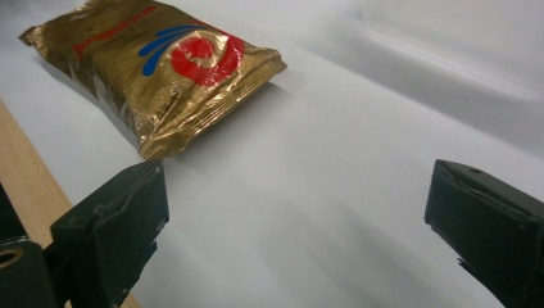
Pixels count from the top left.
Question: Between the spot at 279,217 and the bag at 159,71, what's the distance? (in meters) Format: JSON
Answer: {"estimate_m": 0.100}

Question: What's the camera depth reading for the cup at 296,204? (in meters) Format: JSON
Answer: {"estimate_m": null}

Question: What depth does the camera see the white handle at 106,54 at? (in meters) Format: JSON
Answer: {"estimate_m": null}

